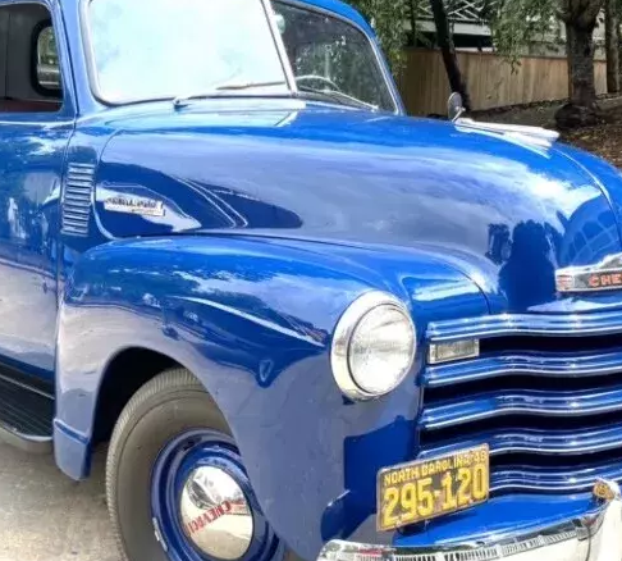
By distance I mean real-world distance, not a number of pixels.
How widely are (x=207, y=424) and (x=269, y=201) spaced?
72cm

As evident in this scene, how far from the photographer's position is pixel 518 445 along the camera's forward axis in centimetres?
261

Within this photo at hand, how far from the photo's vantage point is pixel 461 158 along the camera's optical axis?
289cm

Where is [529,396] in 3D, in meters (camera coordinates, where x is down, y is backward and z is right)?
(0.30, -2.62, 0.57)

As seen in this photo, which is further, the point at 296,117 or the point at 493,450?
the point at 296,117

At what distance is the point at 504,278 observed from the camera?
269 cm

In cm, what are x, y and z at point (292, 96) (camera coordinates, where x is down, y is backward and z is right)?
(-69, -379, -7)

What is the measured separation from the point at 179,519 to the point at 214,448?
0.30 meters

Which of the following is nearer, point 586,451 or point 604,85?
point 586,451

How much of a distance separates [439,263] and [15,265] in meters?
1.82

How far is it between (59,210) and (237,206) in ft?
2.68

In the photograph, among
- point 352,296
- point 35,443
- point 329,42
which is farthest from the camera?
point 329,42

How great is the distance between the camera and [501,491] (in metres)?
2.59

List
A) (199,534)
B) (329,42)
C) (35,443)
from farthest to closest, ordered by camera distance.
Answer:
(329,42)
(35,443)
(199,534)

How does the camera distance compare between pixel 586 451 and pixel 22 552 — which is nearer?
pixel 586 451

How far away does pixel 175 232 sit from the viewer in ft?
10.4

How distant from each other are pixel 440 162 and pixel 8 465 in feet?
8.48

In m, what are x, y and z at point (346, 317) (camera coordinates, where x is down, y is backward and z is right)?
(0.09, -2.33, 0.08)

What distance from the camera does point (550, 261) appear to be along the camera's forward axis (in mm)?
2692

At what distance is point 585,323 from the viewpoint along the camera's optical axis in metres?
2.65

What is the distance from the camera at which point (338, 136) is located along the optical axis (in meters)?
3.10

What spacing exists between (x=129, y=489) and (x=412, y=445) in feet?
3.27

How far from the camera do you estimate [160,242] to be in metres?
2.95
